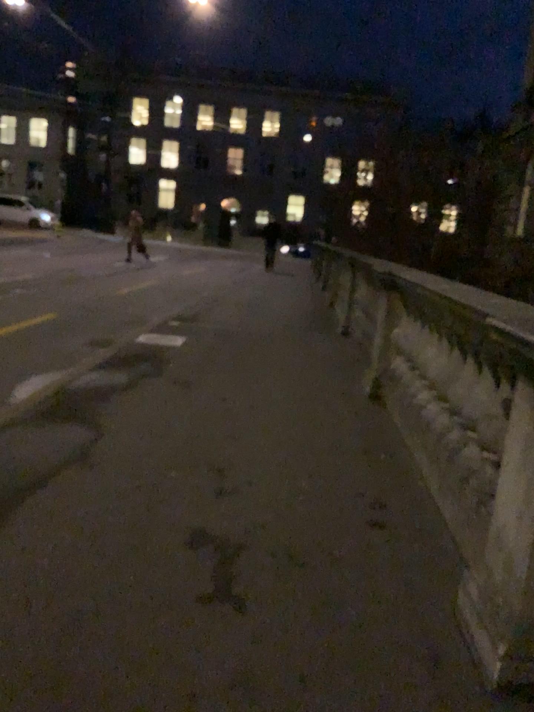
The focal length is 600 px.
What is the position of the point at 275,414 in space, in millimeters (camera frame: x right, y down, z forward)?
(67, 472, 4254)

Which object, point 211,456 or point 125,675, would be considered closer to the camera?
point 125,675

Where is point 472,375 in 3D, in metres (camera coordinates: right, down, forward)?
(0.99, 0.13, 2.85)

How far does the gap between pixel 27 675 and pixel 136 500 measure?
1.13m

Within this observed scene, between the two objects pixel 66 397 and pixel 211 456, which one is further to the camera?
pixel 66 397

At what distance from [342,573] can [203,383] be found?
2777 mm

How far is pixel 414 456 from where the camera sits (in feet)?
11.4

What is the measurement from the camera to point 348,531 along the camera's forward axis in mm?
2660

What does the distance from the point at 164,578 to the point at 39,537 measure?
608 millimetres

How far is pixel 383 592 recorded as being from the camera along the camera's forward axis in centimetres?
222

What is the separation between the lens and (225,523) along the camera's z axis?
2652mm

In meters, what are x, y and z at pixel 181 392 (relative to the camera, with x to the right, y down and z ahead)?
(-0.67, 0.34, 4.66)

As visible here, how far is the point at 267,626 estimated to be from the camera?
1.98 m

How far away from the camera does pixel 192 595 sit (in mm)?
2111

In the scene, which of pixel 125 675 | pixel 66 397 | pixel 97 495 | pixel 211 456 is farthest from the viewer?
pixel 66 397

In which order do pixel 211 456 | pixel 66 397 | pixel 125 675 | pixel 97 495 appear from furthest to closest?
pixel 66 397, pixel 211 456, pixel 97 495, pixel 125 675

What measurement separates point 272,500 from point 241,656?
3.62ft

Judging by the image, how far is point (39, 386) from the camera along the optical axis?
4.73 meters

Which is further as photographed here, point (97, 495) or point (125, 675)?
point (97, 495)

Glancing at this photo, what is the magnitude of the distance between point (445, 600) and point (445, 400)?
4.13ft

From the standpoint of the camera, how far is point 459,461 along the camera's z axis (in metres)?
2.81

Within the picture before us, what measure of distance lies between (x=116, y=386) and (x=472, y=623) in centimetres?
340

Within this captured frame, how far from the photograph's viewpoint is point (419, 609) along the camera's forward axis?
2137 mm
